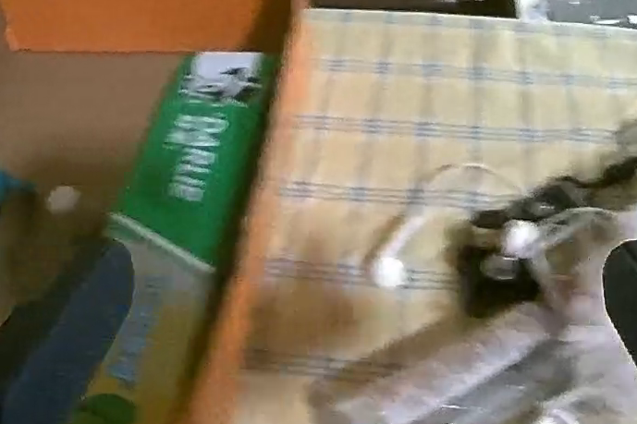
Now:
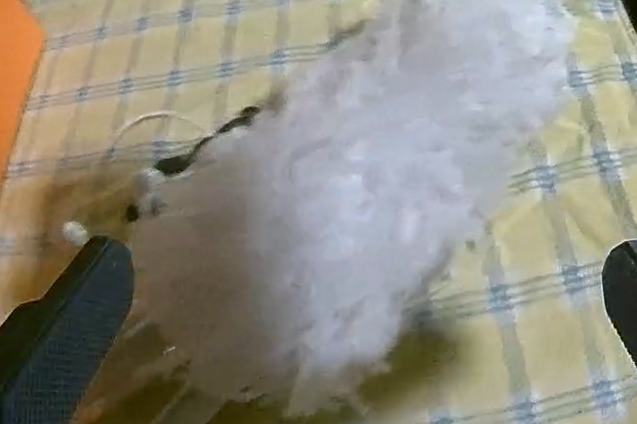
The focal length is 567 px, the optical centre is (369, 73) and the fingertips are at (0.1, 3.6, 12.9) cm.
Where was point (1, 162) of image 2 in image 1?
[284, 177]
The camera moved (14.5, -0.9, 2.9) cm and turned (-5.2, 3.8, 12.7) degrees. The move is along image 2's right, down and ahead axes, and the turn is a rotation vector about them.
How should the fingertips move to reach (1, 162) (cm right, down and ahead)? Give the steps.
Same point in image 1: (284, 177)
Lens distortion: too large to triangulate
Depth by eye ≈ 25.3 cm
Right of the camera ≈ -19.6 cm
Down from the camera ≈ 4.7 cm
Offset = (right, down, depth) - fingertips = (-19.6, 4.7, 25.3) - (0.1, 3.6, 12.9) = (-19.7, 1.1, 12.4) cm
Between the fingers? no
